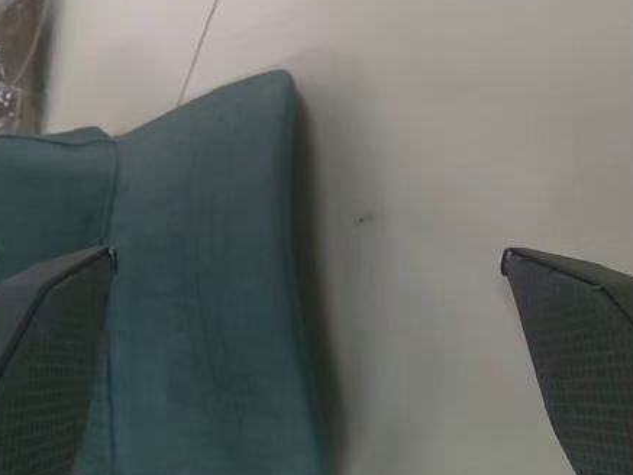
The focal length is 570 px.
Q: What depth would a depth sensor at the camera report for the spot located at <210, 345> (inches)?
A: 5.9
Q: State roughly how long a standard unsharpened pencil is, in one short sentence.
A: A standard unsharpened pencil is about 19 centimetres long.
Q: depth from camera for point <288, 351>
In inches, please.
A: 5.4
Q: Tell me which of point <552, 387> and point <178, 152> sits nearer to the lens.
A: point <552, 387>
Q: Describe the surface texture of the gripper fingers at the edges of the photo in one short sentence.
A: The gripper fingers have a fine grid of small ridges.
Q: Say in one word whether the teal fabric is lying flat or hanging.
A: Flat
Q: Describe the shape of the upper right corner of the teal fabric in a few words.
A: A rounded corner
